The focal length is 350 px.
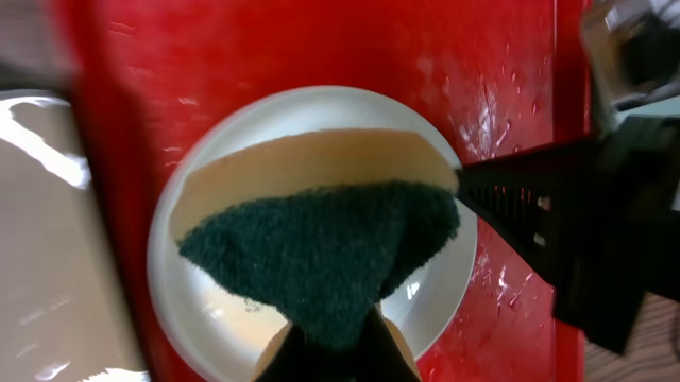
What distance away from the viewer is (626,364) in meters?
0.31

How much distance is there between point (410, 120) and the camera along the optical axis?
0.672 feet

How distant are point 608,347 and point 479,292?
0.12 metres

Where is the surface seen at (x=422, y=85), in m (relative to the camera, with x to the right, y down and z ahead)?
(0.049, -0.063, 0.204)

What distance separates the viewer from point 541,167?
146mm

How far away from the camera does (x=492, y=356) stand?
261 millimetres

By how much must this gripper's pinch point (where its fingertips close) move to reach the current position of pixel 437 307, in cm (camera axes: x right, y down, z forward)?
(6.7, 4.5, 13.8)

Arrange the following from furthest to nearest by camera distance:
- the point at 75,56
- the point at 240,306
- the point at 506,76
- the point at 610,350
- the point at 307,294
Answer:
the point at 506,76, the point at 240,306, the point at 75,56, the point at 610,350, the point at 307,294

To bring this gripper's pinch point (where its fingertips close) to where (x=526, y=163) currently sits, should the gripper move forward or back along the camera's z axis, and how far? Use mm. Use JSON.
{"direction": "forward", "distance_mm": 61}

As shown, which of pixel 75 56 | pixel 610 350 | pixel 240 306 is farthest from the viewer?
pixel 240 306

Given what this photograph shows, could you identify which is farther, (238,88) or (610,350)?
(238,88)

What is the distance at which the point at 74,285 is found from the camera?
0.17m

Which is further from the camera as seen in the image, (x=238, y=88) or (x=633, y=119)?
(x=238, y=88)

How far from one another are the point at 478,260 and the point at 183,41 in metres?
0.22

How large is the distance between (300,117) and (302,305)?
0.13 metres

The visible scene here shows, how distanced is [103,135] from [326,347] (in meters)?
0.15

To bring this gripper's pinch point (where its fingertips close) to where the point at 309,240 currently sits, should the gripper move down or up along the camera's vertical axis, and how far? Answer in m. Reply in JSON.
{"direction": "up", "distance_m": 0.024}

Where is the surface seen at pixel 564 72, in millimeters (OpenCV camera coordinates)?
(152, -81, 231)

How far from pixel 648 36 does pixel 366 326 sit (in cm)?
11.8

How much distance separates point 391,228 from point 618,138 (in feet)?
0.41

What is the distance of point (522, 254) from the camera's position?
16.9 centimetres

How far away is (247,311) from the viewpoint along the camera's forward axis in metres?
0.20

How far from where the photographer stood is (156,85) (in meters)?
0.17

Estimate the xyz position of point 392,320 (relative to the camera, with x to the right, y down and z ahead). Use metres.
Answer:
(0.034, 0.085, 0.227)

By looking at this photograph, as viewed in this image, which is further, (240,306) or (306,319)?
(240,306)

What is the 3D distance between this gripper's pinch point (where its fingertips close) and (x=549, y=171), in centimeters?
10.5

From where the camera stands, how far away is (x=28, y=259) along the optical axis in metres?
0.16
